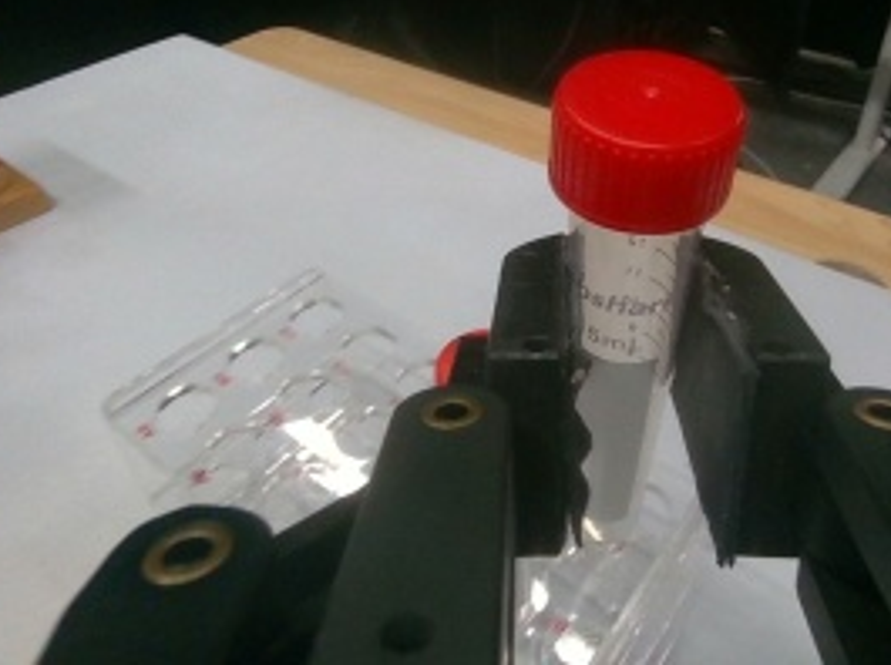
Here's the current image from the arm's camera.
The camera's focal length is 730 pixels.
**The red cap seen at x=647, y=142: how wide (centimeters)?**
1.6 centimeters.

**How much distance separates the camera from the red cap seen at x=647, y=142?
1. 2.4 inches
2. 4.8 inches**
1

